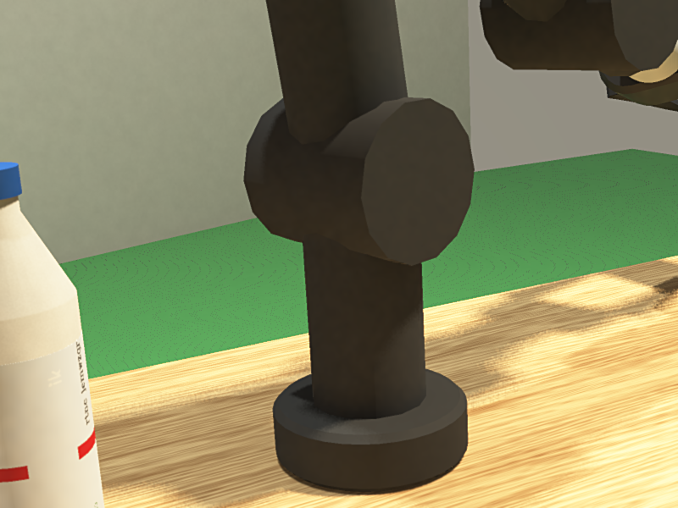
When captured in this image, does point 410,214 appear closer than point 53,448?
No

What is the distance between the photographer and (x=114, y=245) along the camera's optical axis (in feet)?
14.875

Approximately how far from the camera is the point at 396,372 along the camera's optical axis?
55.7cm

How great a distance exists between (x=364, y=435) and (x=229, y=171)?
14.580 feet

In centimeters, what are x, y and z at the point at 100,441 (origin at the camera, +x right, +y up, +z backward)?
(-15.5, -12.2, -63.3)

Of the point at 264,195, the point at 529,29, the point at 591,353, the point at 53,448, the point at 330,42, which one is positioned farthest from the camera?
the point at 591,353

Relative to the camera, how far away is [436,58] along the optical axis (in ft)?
19.146

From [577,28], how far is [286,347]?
0.345m

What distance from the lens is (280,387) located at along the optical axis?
70.6 cm

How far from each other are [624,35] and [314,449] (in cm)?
30.5

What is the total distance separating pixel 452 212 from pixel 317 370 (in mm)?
122

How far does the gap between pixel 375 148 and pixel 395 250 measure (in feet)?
0.187

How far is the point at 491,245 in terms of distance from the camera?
4.255 m

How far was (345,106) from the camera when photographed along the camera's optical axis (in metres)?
0.511

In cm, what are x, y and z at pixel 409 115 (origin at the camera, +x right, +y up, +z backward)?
(3.7, 7.3, -51.1)

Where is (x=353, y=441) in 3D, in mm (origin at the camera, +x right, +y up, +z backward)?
(8, -104, -539)

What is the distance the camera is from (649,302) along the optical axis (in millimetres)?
848

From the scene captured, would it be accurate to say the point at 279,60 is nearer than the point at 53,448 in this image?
No

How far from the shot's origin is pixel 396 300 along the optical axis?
54.7 centimetres

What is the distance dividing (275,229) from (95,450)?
169 mm

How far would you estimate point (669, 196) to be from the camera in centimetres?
501.9

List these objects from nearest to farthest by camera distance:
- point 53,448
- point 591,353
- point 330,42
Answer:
point 53,448, point 330,42, point 591,353

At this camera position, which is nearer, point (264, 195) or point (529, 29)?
point (264, 195)
